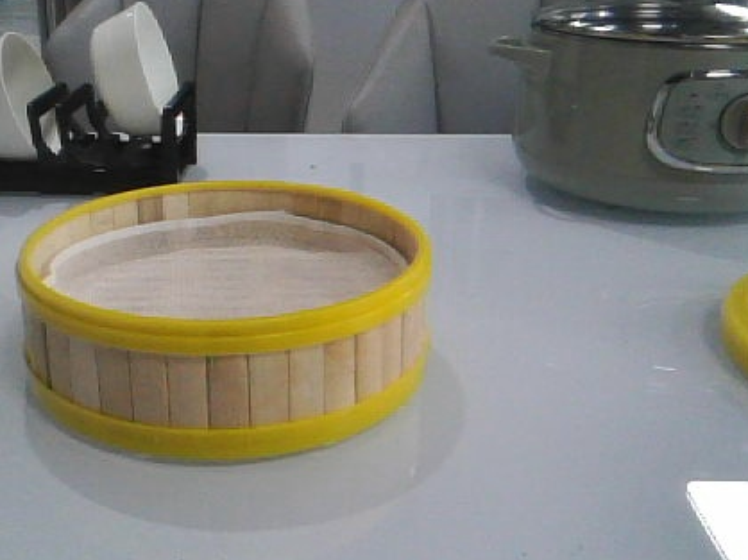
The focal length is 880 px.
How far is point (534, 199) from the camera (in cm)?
75.4
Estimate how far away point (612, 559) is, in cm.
34.5
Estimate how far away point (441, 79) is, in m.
1.08
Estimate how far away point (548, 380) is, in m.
0.47
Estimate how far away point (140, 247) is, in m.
0.56
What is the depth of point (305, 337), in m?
0.39
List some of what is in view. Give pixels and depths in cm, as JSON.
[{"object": "glass pot lid", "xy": [689, 0], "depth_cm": 69.8}, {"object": "white steamer liner paper", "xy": [219, 265], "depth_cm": 54.6}, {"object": "green electric cooking pot", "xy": [734, 124], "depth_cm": 62.4}, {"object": "black dish rack", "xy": [65, 156], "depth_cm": 75.5}]
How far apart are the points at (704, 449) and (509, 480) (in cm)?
9.8
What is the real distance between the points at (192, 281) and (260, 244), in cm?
7.0
